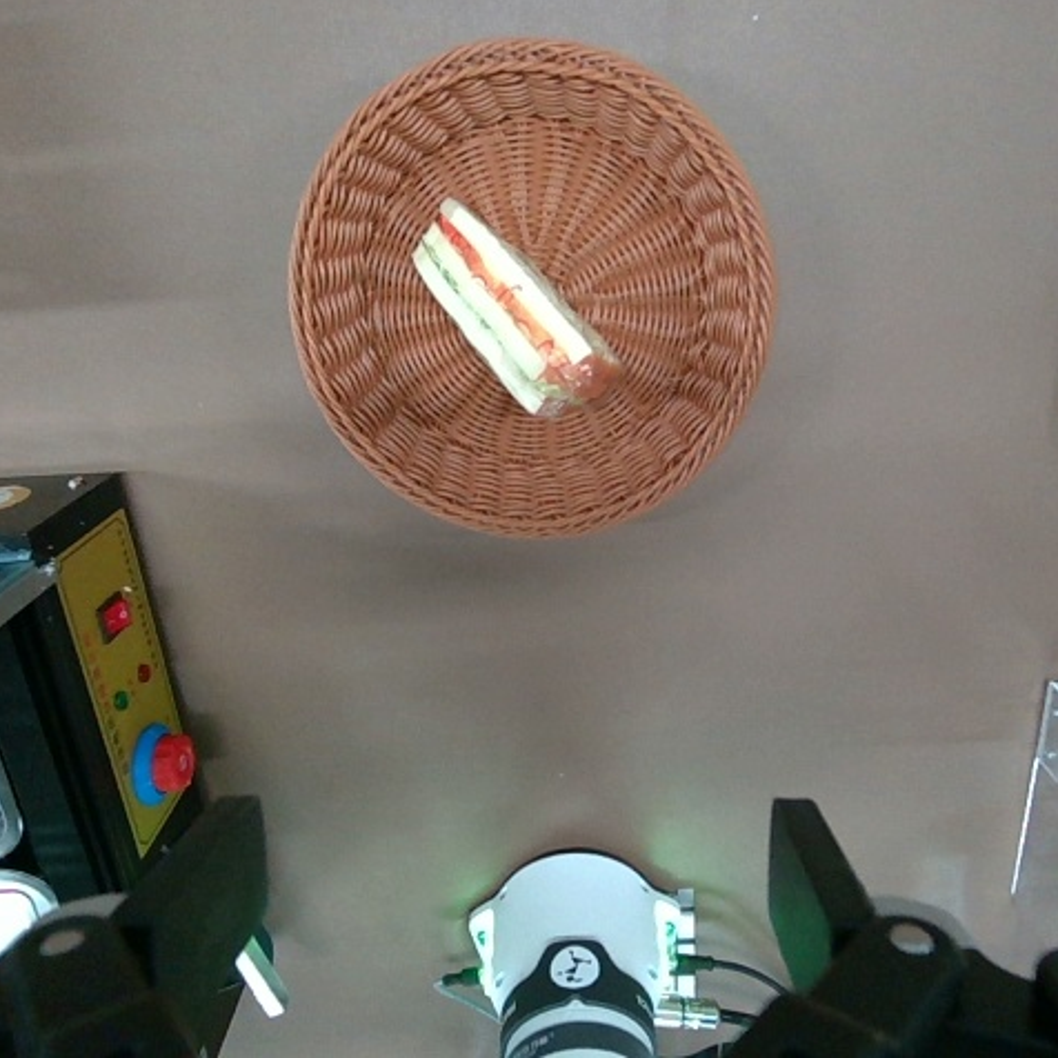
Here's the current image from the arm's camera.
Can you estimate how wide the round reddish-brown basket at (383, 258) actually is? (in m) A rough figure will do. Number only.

0.29

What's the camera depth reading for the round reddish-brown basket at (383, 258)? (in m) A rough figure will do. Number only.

0.55

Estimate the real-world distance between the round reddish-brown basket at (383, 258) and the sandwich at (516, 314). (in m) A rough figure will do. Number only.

0.13

